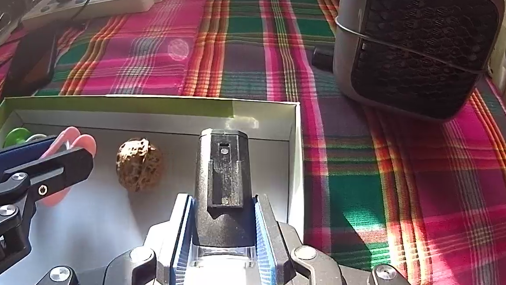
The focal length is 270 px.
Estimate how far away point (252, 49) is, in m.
0.241
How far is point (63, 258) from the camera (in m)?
0.135
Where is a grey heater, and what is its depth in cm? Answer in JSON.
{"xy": [418, 24], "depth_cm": 11.8}
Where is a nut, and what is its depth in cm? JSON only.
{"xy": [139, 165], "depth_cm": 14.5}
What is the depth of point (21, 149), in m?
0.123
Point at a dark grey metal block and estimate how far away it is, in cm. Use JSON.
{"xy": [223, 174], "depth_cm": 11.7}
